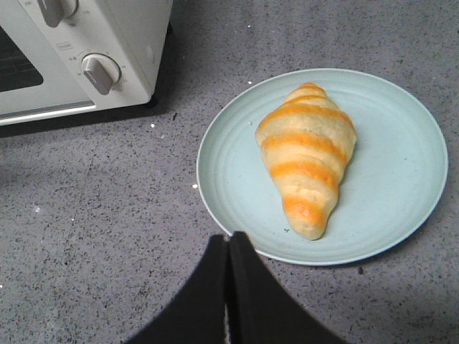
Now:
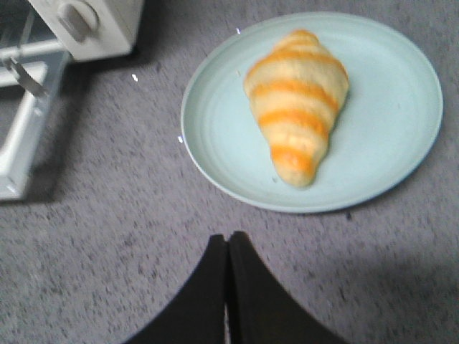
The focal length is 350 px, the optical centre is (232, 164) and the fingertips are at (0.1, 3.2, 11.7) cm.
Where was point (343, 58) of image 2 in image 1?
[350, 111]
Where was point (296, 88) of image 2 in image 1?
[306, 141]
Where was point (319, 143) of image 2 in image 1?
[329, 195]
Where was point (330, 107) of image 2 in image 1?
[339, 159]
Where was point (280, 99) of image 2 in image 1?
[291, 151]
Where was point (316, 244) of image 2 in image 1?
[329, 298]
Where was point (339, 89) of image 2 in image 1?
[347, 142]
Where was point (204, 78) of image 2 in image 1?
[218, 128]
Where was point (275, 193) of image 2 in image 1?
[287, 244]
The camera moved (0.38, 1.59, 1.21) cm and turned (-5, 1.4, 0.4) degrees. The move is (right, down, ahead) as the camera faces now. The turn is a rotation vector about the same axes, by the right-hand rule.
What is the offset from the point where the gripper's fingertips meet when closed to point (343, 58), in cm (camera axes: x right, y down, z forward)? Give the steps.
Match in image 1: (350, 111)
Lens distortion: small
Corrected for the turn = (350, 111) rotated by (5, -1.4, -0.4) degrees = (342, 79)
Disparity in y = 79 − 58 = 21 px
Pixels from centre = 79 − 164 = -85 px
Depth = (focal length × move down − pixels from centre × move ahead) ÷ disparity = (350 × 1.59 − (-85) × 1.21) ÷ 21 = (556.5 − (-102.85)) ÷ 21 = 659.35 ÷ 21 = 31.4 cm
Right of the camera = (x − centre x) × depth ÷ focal length = (343 − 232) × 31.4 ÷ 350 = 10.0 cm
Down from the camera = (y − centre y) × depth ÷ focal length = (58 − 164) × 31.4 ÷ 350 = -9.5 cm
From the fingertips = (right, down, depth) − fingertips = (10.0, -9.5, 31.4) − (0.1, 3.2, 11.7) = (9.9, -12.7, 19.7) cm
If I closed now, would that point be between the fingertips? no
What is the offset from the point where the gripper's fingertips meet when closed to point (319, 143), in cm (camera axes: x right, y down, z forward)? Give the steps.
Match in image 1: (329, 195)
Lens distortion: small
Corrected for the turn = (329, 195) rotated by (5, -1.4, -0.4) degrees = (320, 164)
Disparity in y = 164 − 143 = 21 px
Pixels from centre = 164 − 164 = 0 px
Depth = (focal length × move down − pixels from centre × move ahead) ÷ disparity = (350 × 1.59 − 0 × 1.21) ÷ 21 = (556.5 − 0) ÷ 21 = 556.5 ÷ 21 = 26.5 cm
Right of the camera = (x − centre x) × depth ÷ focal length = (319 − 232) × 26.5 ÷ 350 = 6.6 cm
Down from the camera = (y − centre y) × depth ÷ focal length = (143 − 164) × 26.5 ÷ 350 = -1.6 cm
From the fingertips = (right, down, depth) − fingertips = (6.6, -1.6, 26.5) − (0.1, 3.2, 11.7) = (6.5, -4.8, 14.8) cm
If I closed now, would that point be between the fingertips? no
